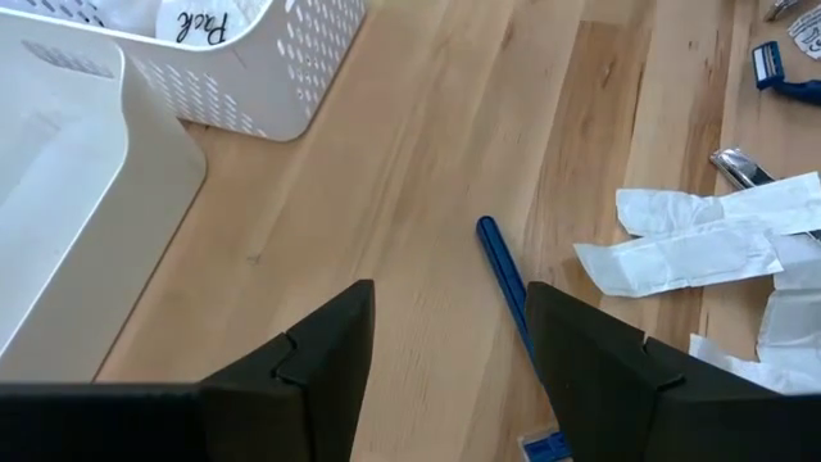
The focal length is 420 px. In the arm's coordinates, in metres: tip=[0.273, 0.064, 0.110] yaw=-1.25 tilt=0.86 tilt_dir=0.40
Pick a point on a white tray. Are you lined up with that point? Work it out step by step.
White tray: at (58, 193)
Going straight down, the gripper lands at: (455, 375)
Error right in the picture ≈ -0.244 m
Error up in the picture ≈ 0.113 m
Picture right, in the arm's axes = (cos(yaw), sin(yaw)) = (cos(-1.25), sin(-1.25)) = (0.315, -0.949)
Picture up, in the arm's axes = (-sin(yaw), cos(yaw)) = (0.949, 0.315)
Move = error right * picture right + error up * picture up = -0.244 * (0.315, -0.949) + 0.113 * (0.949, 0.315) = (0.030, 0.267) m
Goal = tip + move = (0.273, 0.064) + (0.030, 0.267) = (0.303, 0.331) m
Length of the move = sqrt(0.030^2 + 0.267^2) = 0.269 m
Lined up (within 0.02 m)? 0.269 >= 0.02, so no
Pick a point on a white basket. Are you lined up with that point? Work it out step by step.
White basket: at (244, 64)
Going straight down, the gripper lands at: (455, 375)
Error right in the picture ≈ -0.089 m
Error up in the picture ≈ 0.123 m
Picture right, in the arm's axes = (cos(yaw), sin(yaw)) = (cos(-1.25), sin(-1.25)) = (0.315, -0.949)
Picture up, in the arm's axes = (-sin(yaw), cos(yaw)) = (0.949, 0.315)
Move = error right * picture right + error up * picture up = -0.089 * (0.315, -0.949) + 0.123 * (0.949, 0.315) = (0.089, 0.123) m
Goal = tip + move = (0.273, 0.064) + (0.089, 0.123) = (0.362, 0.187) m
Length of the move = sqrt(0.089^2 + 0.123^2) = 0.152 m
Lined up (within 0.02 m)? 0.152 >= 0.02, so no
